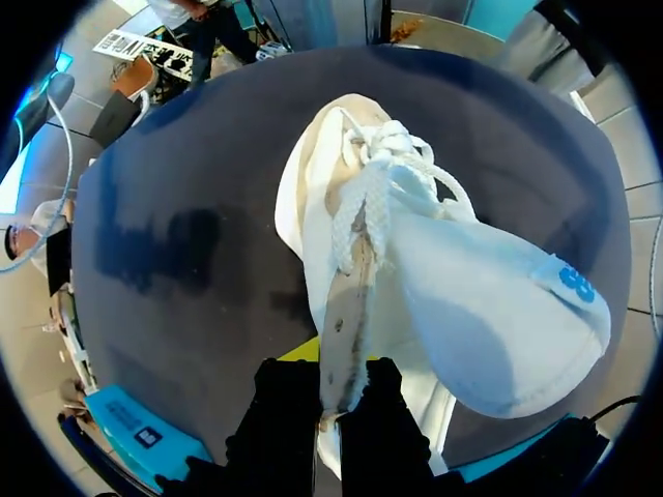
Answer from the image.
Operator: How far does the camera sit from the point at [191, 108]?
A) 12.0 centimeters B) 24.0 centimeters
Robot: B
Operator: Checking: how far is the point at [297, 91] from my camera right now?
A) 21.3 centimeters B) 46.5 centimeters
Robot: A
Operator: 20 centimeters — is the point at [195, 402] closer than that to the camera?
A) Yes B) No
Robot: B
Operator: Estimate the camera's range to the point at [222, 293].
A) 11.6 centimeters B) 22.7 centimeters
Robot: B
